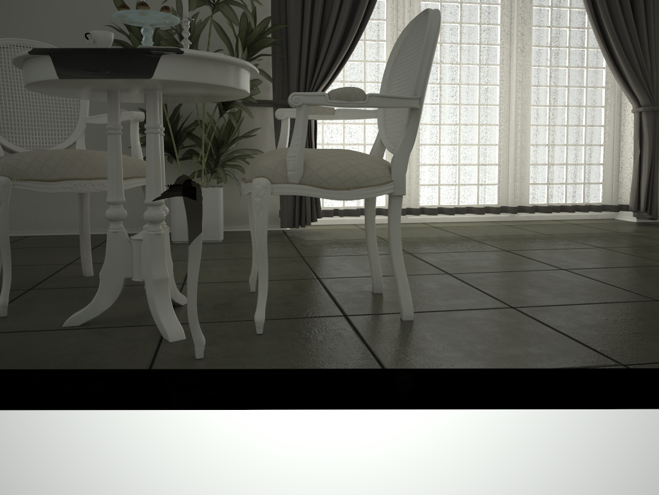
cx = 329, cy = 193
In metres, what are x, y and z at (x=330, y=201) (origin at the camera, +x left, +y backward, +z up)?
(-0.01, -4.32, -0.06)

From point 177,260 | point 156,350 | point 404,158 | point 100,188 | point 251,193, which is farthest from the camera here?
point 177,260

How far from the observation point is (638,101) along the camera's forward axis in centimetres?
452

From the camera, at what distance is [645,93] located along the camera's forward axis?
14.6 ft

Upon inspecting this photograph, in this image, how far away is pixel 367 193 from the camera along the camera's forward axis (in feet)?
5.87

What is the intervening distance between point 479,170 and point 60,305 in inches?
129

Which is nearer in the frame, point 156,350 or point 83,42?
point 156,350

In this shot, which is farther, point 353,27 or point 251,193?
point 353,27

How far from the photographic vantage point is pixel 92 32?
5.04 feet

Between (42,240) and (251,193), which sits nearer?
(251,193)

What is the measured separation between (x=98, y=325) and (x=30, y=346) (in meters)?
0.23

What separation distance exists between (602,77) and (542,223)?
4.21 ft

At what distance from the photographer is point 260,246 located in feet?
5.63

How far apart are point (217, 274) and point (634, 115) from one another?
3.80 m

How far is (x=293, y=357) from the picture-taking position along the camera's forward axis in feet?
5.01

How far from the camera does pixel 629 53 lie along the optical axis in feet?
14.5

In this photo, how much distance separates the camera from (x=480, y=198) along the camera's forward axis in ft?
14.7

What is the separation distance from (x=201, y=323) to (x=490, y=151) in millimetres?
3301

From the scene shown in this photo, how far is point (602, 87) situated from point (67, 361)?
449 cm

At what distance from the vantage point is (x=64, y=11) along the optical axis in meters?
4.00

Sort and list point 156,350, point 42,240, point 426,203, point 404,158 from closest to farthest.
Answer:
point 156,350 < point 404,158 < point 42,240 < point 426,203

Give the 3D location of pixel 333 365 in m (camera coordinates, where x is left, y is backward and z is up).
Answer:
(-0.01, -1.46, -0.44)

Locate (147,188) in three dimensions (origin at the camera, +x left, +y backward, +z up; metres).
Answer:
(0.56, -1.76, 0.02)
